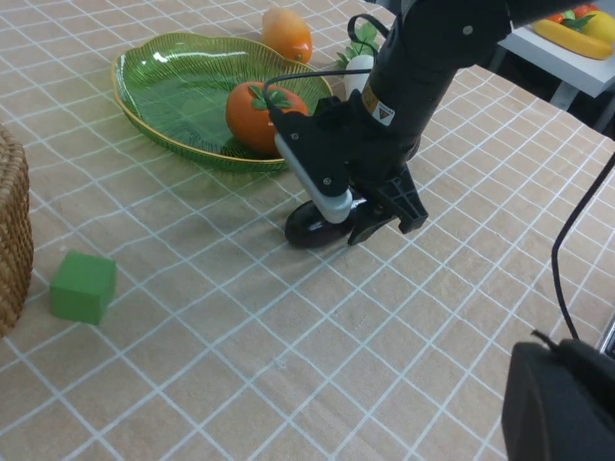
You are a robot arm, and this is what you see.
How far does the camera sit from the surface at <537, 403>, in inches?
3.7 in
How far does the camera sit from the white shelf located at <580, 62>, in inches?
43.0 in
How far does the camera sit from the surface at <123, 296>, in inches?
18.0 in
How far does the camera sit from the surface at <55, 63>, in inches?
26.0 in
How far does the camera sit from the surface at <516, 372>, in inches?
4.3 in
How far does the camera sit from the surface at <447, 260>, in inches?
22.5 in
